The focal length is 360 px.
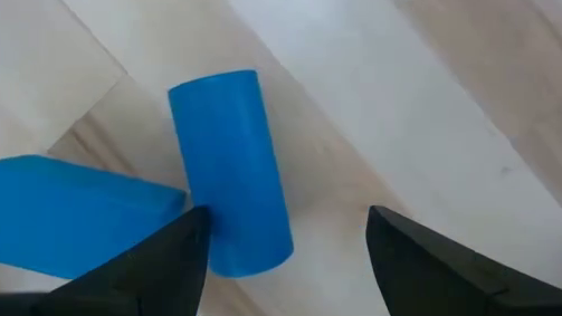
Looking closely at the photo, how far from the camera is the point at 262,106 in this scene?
0.378 feet

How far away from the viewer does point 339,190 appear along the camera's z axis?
139mm

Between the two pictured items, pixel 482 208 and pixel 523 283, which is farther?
pixel 482 208

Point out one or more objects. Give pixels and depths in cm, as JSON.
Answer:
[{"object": "cylinder", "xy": [229, 169], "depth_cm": 10.8}, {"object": "bar", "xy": [60, 220], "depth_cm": 10.6}]

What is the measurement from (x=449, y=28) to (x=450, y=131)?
37mm

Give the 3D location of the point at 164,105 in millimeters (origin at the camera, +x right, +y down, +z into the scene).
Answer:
(-43, -19, 131)

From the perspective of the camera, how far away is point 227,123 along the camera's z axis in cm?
10.7

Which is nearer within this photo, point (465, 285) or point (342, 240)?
point (465, 285)

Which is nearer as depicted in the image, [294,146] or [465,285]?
[465,285]

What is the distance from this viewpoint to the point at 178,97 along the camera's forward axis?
109 mm

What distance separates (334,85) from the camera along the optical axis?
0.134 metres

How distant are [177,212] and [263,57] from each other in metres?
0.063

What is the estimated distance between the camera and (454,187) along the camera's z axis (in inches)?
5.53

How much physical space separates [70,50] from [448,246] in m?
0.135

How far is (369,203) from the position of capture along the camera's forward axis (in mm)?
140

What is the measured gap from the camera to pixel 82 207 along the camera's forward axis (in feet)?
0.349

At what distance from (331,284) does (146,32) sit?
117 mm

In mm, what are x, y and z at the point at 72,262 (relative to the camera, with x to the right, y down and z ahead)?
(-65, 33, 108)
